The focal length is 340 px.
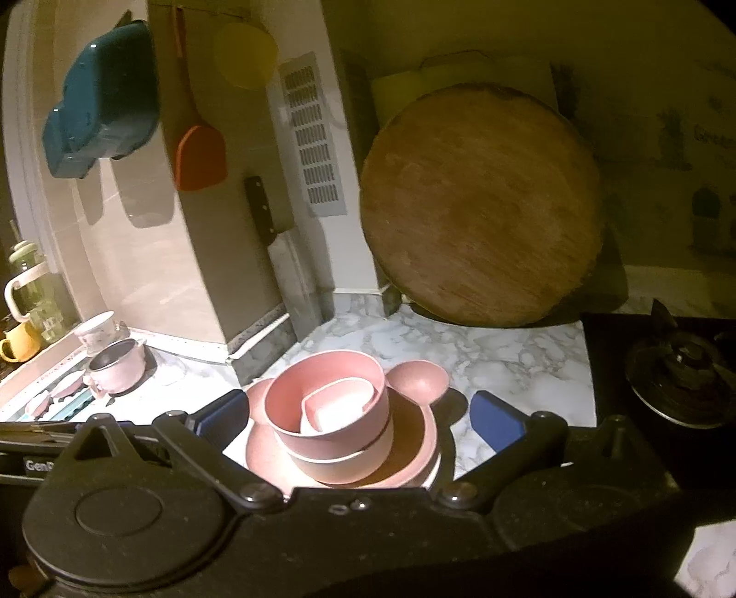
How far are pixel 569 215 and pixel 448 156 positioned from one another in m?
0.19

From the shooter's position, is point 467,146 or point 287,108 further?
point 287,108

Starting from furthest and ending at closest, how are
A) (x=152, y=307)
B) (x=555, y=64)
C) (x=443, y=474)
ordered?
(x=152, y=307) > (x=555, y=64) > (x=443, y=474)

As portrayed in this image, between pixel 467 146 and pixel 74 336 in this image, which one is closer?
pixel 467 146

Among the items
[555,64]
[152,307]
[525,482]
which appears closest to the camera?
[525,482]

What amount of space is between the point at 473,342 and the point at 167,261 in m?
0.49

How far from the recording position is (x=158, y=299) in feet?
1.77

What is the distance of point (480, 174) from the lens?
16.63 inches

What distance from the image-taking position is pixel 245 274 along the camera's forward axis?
0.52m

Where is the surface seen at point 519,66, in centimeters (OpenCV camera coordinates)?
(25.9, -40.1, 40.9)

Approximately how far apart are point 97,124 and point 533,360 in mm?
674

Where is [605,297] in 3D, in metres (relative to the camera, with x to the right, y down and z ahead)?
(0.464, -0.027, 0.531)

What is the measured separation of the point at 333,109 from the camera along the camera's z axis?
49.1 centimetres

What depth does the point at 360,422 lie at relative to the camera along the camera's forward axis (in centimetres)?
25.3

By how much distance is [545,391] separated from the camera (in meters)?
0.38

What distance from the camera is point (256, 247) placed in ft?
1.77

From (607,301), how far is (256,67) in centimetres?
76.0

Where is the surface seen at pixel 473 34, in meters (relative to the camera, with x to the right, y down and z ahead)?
(0.193, -0.474, 0.420)

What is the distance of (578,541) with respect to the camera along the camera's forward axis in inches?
1.48

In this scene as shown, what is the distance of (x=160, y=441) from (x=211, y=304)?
0.43 metres

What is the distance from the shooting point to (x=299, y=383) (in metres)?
0.33

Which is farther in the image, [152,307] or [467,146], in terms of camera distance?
[152,307]

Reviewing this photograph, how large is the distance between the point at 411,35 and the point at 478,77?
0.497 ft
